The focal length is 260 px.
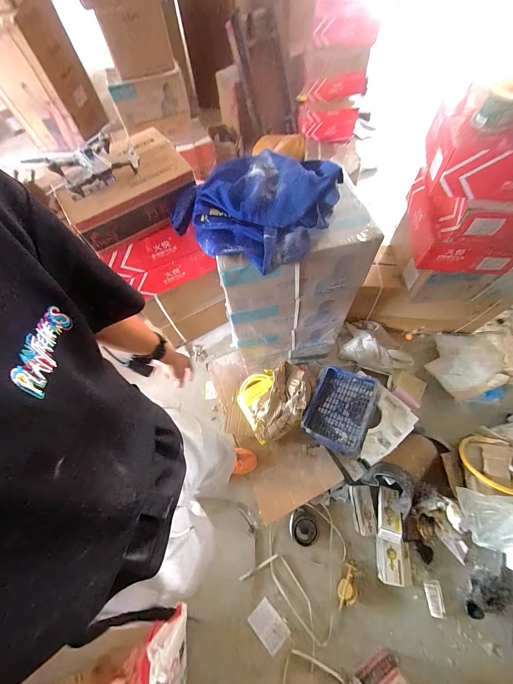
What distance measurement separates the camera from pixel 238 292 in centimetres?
80.8

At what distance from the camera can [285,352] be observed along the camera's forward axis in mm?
1330

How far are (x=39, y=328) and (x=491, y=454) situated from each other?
64.00 inches

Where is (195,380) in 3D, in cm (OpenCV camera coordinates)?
(-35.4, 22.6, 152.0)

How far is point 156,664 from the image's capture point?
2.816ft

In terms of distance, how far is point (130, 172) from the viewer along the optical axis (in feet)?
2.66

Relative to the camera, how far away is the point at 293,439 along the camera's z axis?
132.6 cm

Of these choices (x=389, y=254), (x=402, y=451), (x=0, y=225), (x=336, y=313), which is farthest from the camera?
(x=389, y=254)

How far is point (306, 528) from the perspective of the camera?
3.806ft

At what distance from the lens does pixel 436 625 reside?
1.03m

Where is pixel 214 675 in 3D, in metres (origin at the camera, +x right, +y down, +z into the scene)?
(-0.162, 1.274, 1.000)

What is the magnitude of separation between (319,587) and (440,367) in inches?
47.46

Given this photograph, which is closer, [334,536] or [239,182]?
[239,182]

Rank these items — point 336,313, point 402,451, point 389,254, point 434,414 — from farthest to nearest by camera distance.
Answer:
1. point 434,414
2. point 389,254
3. point 402,451
4. point 336,313

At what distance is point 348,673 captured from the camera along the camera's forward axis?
38.71 inches

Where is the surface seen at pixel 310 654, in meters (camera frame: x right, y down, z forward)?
(0.210, 1.210, 1.012)

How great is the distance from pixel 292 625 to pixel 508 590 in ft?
3.00

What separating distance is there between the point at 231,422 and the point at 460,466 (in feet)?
3.64

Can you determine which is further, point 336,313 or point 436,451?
point 436,451

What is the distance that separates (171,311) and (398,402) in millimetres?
1246

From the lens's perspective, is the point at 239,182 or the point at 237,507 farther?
the point at 237,507

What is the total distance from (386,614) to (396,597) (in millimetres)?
77

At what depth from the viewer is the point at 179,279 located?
3.663 ft
